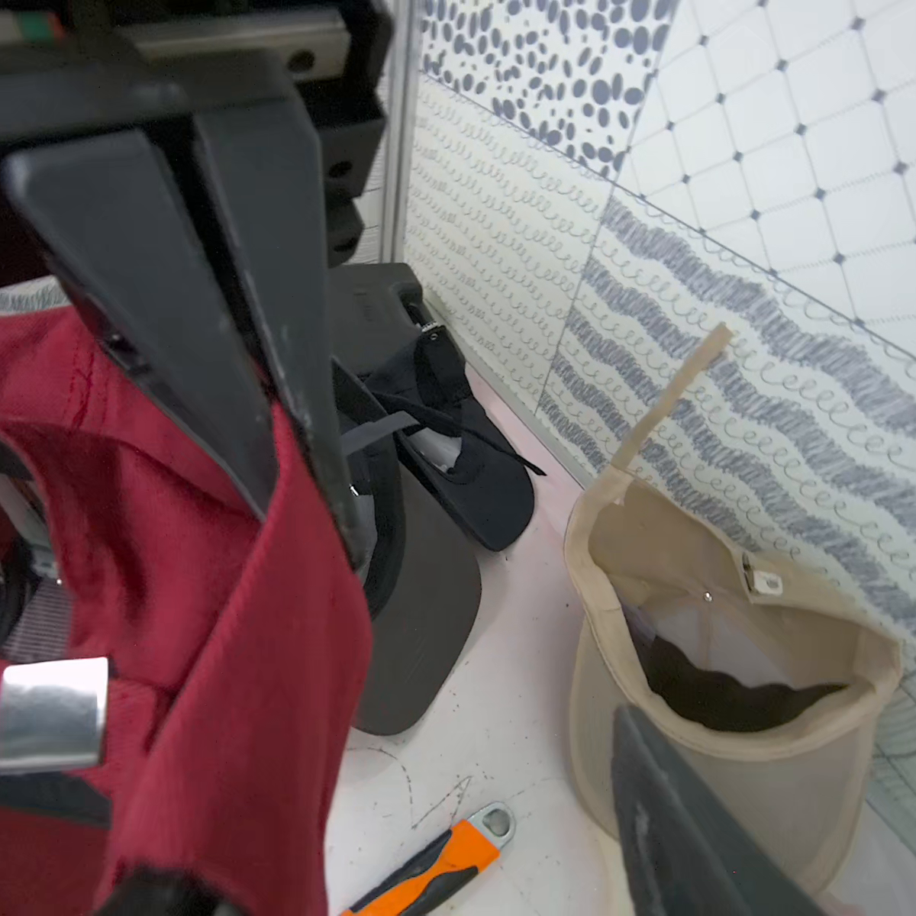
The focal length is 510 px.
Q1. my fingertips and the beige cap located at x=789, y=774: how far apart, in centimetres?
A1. 35.1

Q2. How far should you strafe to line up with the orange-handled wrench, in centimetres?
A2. 1.1 to the right

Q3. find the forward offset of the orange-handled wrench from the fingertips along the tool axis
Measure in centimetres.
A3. 12.1

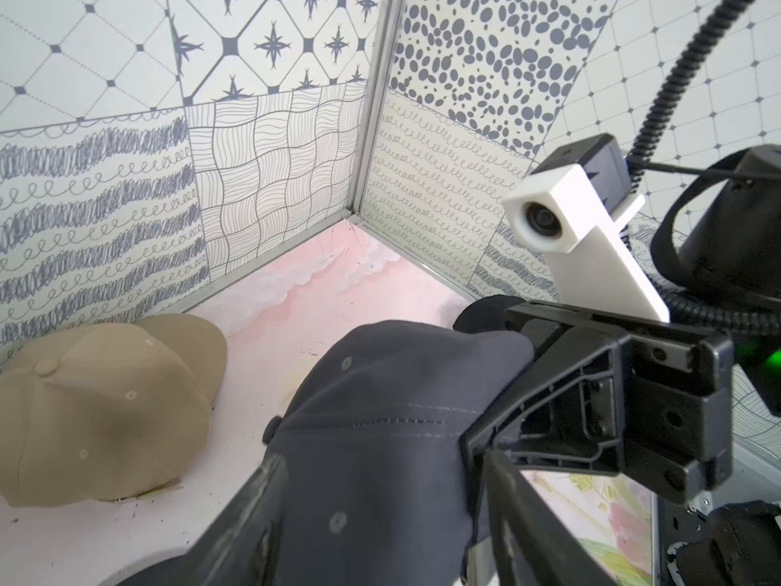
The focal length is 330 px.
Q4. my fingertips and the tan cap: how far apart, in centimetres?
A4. 33.9

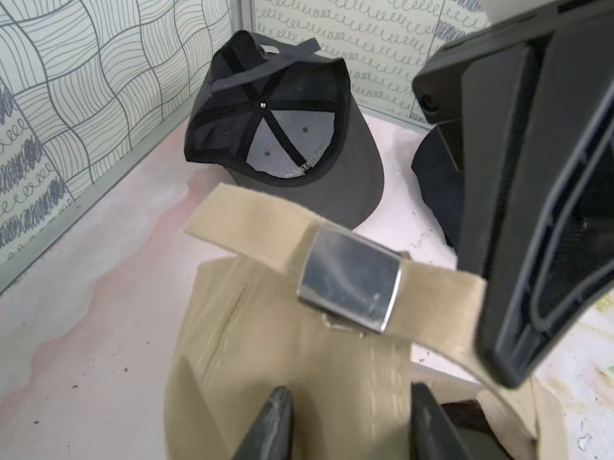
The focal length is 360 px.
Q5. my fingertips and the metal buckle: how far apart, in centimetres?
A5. 3.6

